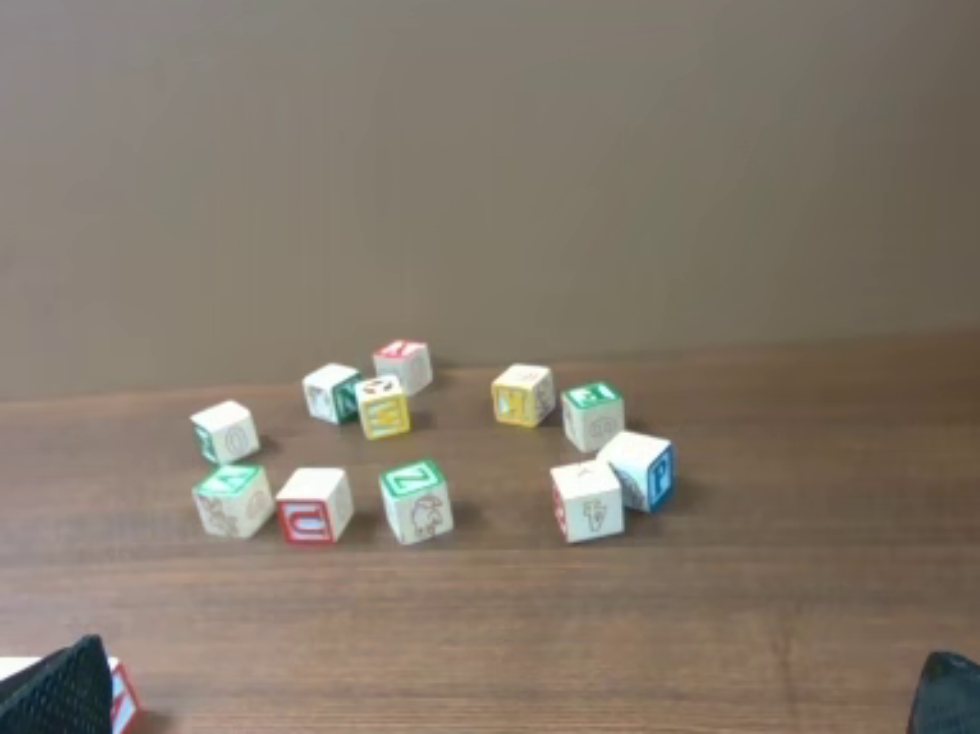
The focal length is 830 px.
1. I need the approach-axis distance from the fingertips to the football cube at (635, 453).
316 millimetres
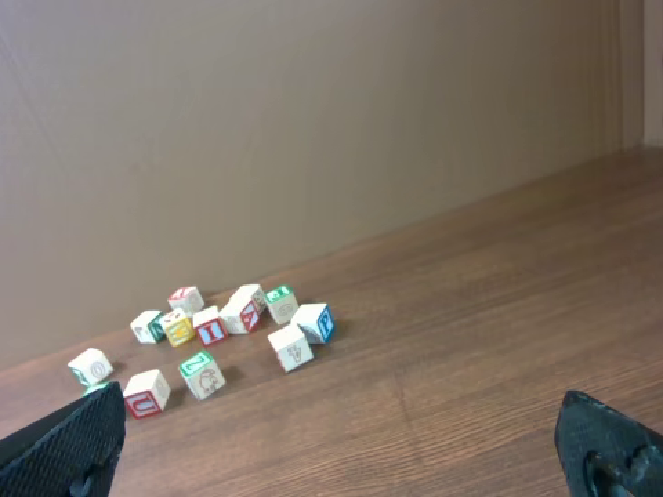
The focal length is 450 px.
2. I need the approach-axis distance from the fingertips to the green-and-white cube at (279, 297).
362 millimetres
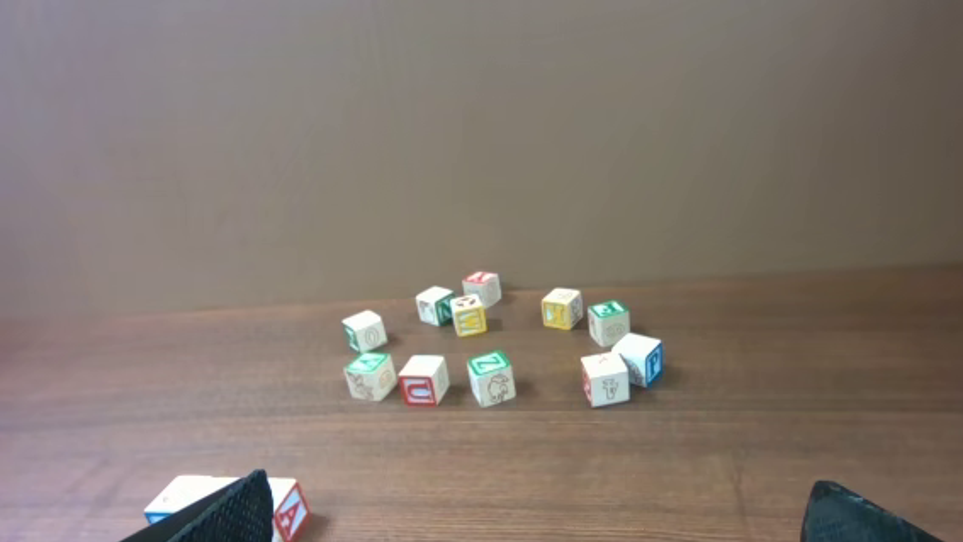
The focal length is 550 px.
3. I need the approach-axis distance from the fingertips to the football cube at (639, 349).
313 millimetres
